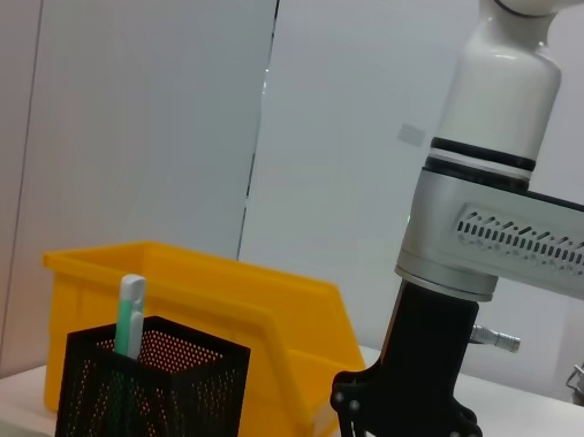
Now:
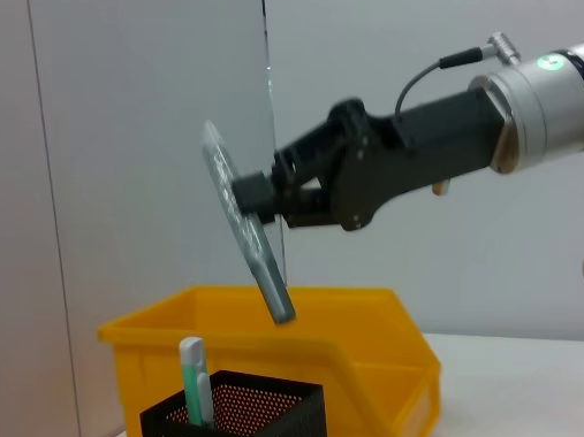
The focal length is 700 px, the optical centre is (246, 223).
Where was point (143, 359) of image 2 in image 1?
[82, 293]
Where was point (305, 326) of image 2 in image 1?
[247, 296]
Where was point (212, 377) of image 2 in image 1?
[146, 320]
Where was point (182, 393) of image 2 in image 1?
[113, 326]
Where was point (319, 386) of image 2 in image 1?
[248, 349]
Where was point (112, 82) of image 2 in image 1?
[114, 22]
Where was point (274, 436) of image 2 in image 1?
[194, 381]
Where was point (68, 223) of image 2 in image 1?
[38, 147]
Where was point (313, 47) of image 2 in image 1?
[317, 44]
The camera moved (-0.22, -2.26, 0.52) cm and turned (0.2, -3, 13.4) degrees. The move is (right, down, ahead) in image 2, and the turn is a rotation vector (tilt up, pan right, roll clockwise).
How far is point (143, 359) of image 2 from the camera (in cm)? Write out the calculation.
Same point in image 1: (82, 293)
Lens distortion: small
Without the rotation = (82, 293) rotated by (-0.2, 3, -13.4) degrees = (141, 326)
Disparity in y = 326 − 359 = -33 px
Pixels from centre = 326 − 223 = 103 px
Depth = (focal length × move down − pixels from centre × move ahead) ÷ disparity = (700 × (-2.26) − 103 × 0.52) ÷ (-33) = (-1582 − 53.56) ÷ (-33) = -1635.56 ÷ (-33) = 49.6 cm
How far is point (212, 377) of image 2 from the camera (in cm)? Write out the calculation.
Same point in image 1: (146, 320)
Lens distortion: small
Without the rotation = (146, 320) rotated by (-0.2, 3, -13.4) degrees = (208, 338)
Disparity in y = 338 − 377 = -39 px
Pixels from centre = 338 − 223 = 115 px
Depth = (focal length × move down − pixels from centre × move ahead) ÷ disparity = (700 × (-2.26) − 115 × 0.52) ÷ (-39) = (-1582 − 59.8) ÷ (-39) = -1641.8 ÷ (-39) = 42.1 cm
